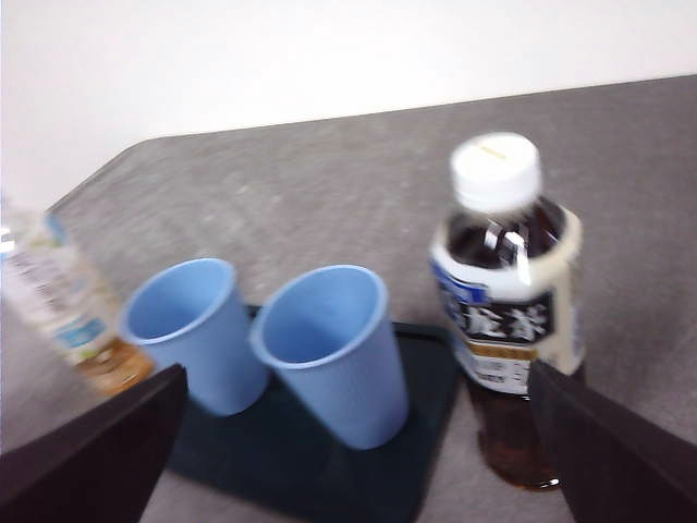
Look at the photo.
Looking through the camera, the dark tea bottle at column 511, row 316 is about 193 millimeters away.
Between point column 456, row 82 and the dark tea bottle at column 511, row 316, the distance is 564 millimeters.
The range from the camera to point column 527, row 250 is 185 millimeters.
